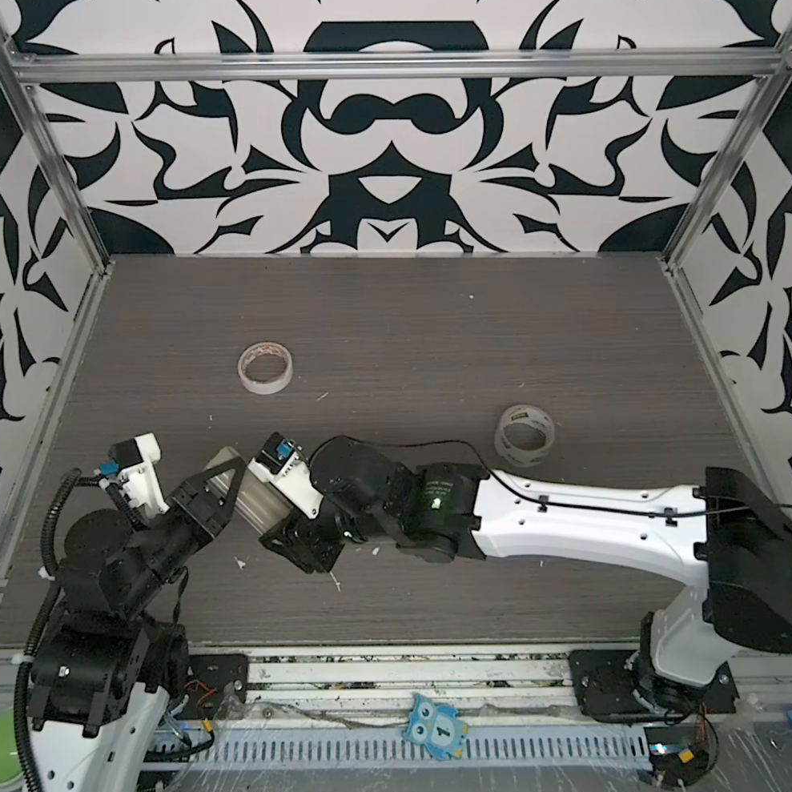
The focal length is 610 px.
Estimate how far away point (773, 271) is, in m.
0.990
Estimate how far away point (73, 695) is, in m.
0.517
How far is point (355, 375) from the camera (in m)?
1.053
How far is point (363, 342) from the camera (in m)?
1.094
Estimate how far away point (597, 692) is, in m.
0.745
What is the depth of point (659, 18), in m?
0.911
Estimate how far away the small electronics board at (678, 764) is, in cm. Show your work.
Physical span ≈ 7.0 cm
Opposite edges: (648, 764), (709, 764)
Span in the image = 709 - 648 = 61 px
Depth = focal length * physical span / span in the image = 610 * 7.0 / 61 = 70.0 cm
